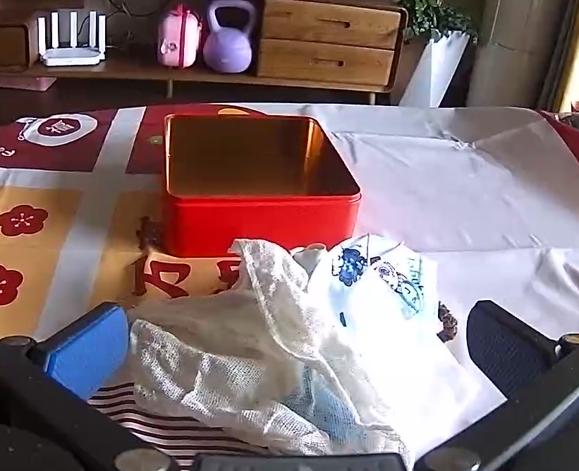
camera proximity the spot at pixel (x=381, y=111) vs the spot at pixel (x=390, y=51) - The spot at pixel (x=381, y=111).
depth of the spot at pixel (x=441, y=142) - 74.2 centimeters.
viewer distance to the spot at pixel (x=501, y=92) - 189.7 centimeters.
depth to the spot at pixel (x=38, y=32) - 164.0 centimeters.
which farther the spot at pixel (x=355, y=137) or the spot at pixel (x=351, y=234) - The spot at pixel (x=355, y=137).
